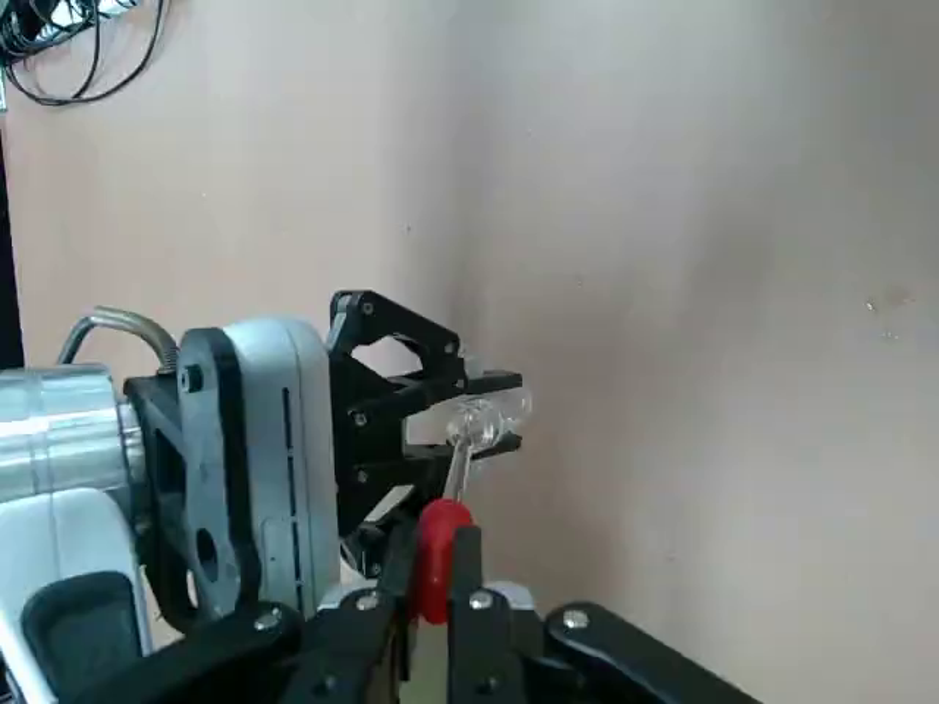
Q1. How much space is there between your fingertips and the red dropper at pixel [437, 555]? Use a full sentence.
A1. The gap from the gripper tips to the red dropper at pixel [437, 555] is around 15 millimetres.

